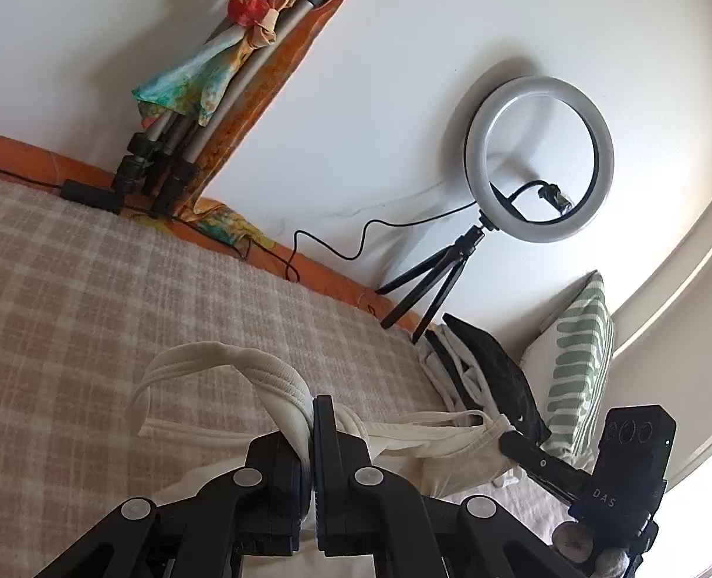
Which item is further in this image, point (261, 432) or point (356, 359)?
point (356, 359)

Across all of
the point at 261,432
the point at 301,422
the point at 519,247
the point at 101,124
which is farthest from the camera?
the point at 519,247

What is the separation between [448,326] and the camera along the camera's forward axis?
0.54 meters

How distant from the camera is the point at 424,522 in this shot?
0.06 metres

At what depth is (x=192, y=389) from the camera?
22.8 centimetres

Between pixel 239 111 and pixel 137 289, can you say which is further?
pixel 239 111

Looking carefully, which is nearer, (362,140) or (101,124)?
(101,124)

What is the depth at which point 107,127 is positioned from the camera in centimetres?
29.2

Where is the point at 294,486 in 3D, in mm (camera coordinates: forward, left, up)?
(75, 13, -47)

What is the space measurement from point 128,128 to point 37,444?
32.9 cm

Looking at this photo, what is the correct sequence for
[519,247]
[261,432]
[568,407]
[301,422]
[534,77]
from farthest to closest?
[568,407]
[519,247]
[534,77]
[261,432]
[301,422]

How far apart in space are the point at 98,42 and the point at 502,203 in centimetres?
54.5

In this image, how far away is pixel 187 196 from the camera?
337 mm

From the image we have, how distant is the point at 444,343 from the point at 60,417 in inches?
19.07

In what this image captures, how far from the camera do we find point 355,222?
0.51 m

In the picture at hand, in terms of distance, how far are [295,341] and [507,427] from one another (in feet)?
0.71

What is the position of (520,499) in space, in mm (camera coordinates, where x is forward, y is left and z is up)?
(474, -284, -335)

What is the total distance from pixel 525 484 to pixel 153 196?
72.4 cm

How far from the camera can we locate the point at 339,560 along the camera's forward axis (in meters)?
0.18

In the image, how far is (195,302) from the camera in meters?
0.29

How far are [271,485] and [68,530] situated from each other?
0.14 metres

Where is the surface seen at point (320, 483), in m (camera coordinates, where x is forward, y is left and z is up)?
(0.077, 0.007, -0.047)

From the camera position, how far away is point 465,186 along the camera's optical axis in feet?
1.72
